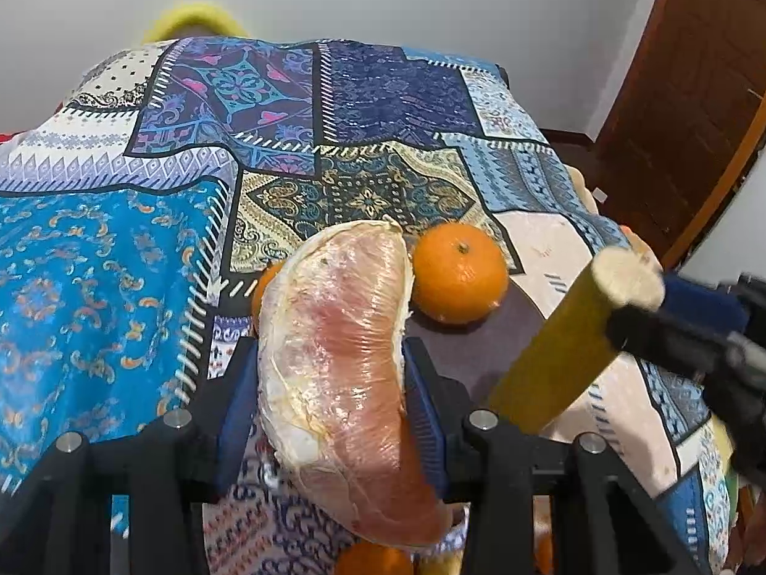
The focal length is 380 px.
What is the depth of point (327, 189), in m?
0.349
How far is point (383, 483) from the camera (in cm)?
9.1
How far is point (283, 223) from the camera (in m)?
0.303
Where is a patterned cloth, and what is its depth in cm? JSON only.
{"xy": [92, 279], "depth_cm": 20.8}
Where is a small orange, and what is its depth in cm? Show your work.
Location: (460, 268)
Endpoints: (460, 223), (460, 325)
Size in pixels = 325 - 223 = 102 px
Real size: about 6.4 cm
Depth = focal length * real size / size in pixels = 380 * 6.4 / 102 = 23.8 cm
